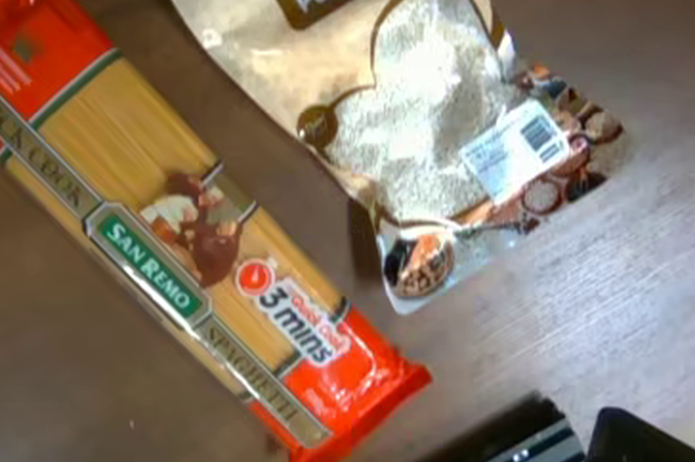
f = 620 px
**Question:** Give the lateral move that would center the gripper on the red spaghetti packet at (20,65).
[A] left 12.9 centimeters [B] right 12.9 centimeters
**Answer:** [A]

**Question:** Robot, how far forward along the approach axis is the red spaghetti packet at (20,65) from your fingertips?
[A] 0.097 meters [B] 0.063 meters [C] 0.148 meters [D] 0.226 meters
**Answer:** [D]

